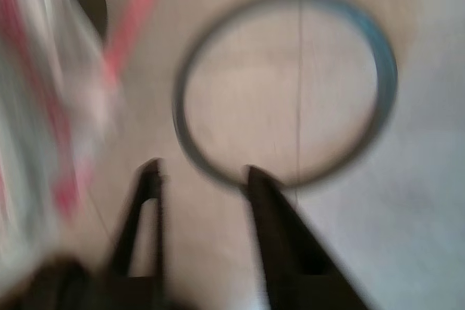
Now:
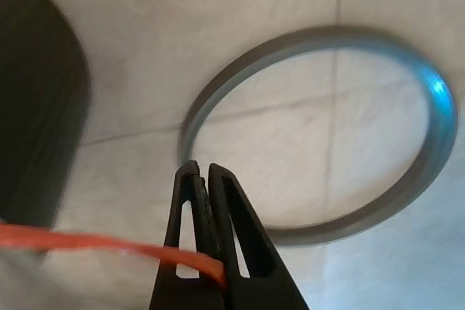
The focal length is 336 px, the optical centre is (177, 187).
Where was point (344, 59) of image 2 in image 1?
[307, 18]
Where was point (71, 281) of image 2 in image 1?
[69, 233]
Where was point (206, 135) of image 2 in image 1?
[199, 83]
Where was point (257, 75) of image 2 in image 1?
[240, 30]
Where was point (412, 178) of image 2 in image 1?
[367, 133]
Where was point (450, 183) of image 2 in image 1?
[400, 142]
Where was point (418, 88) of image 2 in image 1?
[366, 48]
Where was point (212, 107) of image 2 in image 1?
[204, 56]
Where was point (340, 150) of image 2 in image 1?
[307, 103]
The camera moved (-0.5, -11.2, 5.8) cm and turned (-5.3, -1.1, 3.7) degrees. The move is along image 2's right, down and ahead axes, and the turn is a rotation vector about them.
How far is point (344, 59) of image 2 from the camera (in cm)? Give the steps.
In image 1: (307, 18)
Lens distortion: small
Corrected for the turn = (307, 18) rotated by (5.3, 1.1, -3.7) degrees = (309, -33)
Disparity in y = -33 - 59 = -92 px
Pixels from centre = -33 - 187 = -220 px
Depth = (focal length * move down - pixels from centre * move ahead) / disparity = (336 * (-11.2) - (-220) * 5.8) / (-92) = (-3763.2 - (-1276)) / (-92) = -2487.2 / (-92) = 27.0 cm
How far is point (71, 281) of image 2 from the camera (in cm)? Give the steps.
In image 1: (69, 233)
Lens distortion: small
Corrected for the turn = (69, 233) rotated by (5.3, 1.1, -3.7) degrees = (79, 208)
Disparity in y = 208 - 281 = -73 px
Pixels from centre = 208 - 187 = 21 px
Depth = (focal length * move down - pixels from centre * move ahead) / disparity = (336 * (-11.2) - 21 * 5.8) / (-73) = (-3763.2 - 121.8) / (-73) = -3885 / (-73) = 53.2 cm
